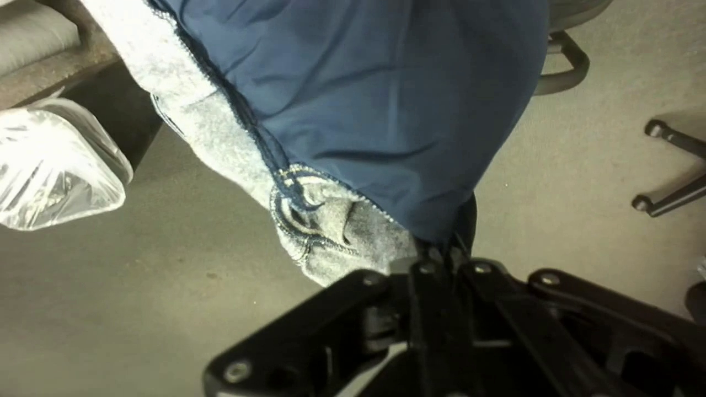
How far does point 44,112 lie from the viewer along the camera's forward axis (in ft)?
2.825

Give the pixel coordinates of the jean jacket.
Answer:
(375, 99)

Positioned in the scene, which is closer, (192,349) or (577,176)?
(577,176)

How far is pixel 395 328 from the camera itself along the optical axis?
124 millimetres

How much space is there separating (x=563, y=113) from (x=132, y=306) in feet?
7.029

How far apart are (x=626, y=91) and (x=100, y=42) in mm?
1692

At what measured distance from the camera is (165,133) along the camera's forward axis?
4.794 feet

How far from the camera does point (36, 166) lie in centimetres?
103.6

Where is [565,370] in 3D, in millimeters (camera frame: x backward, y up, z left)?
(-76, -32, -40)

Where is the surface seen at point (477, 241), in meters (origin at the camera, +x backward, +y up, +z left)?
(-1.729, -0.180, -0.525)

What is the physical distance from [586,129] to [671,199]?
17.37 inches

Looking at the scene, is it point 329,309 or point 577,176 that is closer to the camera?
point 329,309

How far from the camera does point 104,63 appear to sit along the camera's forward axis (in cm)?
127.4

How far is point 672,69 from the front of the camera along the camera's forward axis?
1255 millimetres

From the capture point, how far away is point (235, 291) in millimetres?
1988

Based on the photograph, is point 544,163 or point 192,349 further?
point 192,349

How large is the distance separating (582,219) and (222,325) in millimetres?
1809

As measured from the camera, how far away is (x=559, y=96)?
4.321 ft
